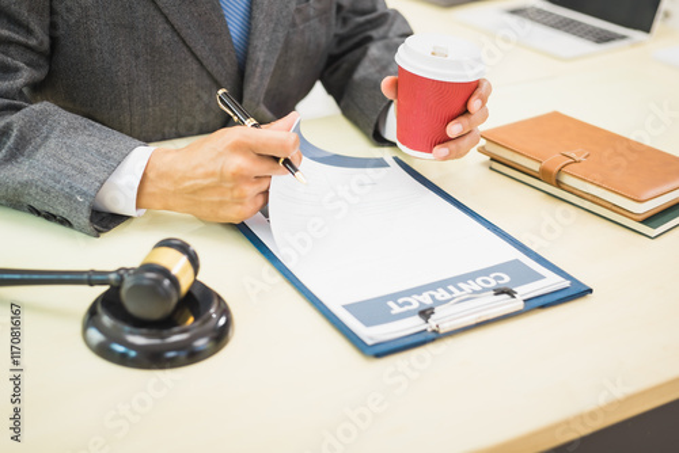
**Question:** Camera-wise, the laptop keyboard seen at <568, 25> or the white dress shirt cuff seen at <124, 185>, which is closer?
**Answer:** white dress shirt cuff

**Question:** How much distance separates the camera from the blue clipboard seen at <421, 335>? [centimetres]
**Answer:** 97.2

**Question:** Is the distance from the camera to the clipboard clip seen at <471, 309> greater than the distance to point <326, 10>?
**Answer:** no

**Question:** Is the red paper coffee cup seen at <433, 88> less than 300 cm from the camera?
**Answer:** yes

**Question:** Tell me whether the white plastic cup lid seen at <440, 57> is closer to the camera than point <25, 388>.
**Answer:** no

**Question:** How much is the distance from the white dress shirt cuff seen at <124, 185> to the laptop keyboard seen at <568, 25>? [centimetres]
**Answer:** 103.2

